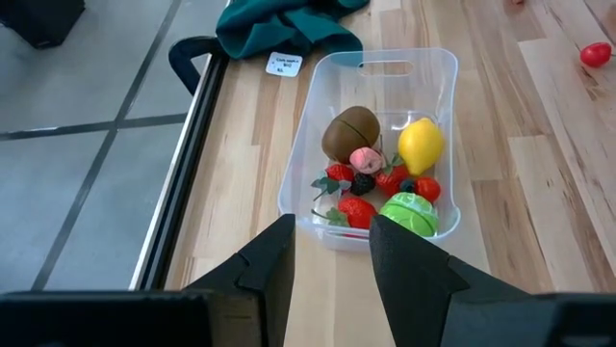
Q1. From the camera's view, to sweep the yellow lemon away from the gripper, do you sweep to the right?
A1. yes

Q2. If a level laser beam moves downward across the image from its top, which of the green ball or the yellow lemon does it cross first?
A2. the yellow lemon

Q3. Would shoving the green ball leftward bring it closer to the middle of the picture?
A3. yes

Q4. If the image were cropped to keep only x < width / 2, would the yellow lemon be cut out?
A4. yes

